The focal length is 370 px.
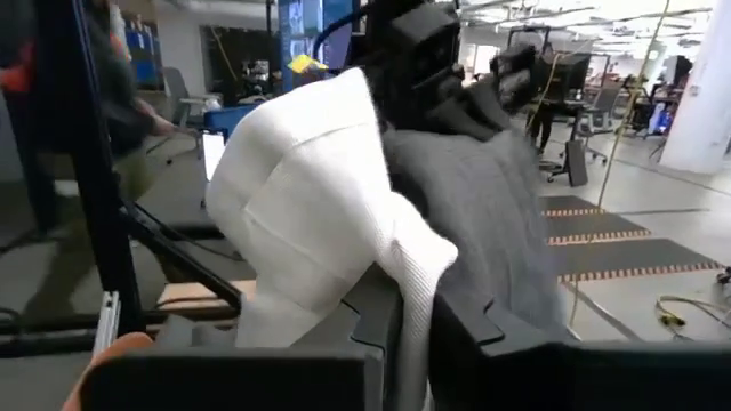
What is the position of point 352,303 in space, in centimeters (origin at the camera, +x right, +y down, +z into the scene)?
(-0.4, 1.9, 7.3)

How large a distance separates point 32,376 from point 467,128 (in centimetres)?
69.5

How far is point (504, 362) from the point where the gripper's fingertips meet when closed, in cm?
5.4

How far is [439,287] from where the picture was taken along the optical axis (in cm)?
8.5

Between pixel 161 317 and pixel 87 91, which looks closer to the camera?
pixel 87 91

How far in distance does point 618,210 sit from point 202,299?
4.46 meters

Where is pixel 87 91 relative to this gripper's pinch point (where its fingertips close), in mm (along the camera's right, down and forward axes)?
(-366, -162, 347)

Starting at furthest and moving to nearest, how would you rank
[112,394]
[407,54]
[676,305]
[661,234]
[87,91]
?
1. [661,234]
2. [676,305]
3. [87,91]
4. [407,54]
5. [112,394]

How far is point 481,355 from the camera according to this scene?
0.209ft

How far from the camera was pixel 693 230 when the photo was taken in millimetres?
3553

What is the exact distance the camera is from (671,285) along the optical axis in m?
2.59

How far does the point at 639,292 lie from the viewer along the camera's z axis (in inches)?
97.36

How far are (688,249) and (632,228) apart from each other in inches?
18.21

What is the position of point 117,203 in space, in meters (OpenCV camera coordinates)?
(-0.360, -0.004, 0.517)

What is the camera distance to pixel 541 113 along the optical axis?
4914mm

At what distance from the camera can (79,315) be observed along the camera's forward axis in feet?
2.04

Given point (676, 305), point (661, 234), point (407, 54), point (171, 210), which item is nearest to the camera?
point (407, 54)

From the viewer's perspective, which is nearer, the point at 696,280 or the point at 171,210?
the point at 171,210

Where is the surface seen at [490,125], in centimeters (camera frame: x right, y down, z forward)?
(9.0, -6.2, 27.9)

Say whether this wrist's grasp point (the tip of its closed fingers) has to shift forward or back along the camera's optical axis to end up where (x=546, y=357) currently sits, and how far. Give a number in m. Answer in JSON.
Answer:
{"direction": "back", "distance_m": 0.063}

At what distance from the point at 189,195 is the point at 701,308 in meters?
3.00

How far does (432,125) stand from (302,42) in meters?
0.93

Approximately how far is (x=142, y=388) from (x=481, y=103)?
11.50 inches

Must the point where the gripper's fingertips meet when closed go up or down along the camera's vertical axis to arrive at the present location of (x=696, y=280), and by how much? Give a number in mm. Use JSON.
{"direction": "down", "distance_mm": 518}

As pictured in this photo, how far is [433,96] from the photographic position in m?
0.30

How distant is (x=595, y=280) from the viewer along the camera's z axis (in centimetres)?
260.7
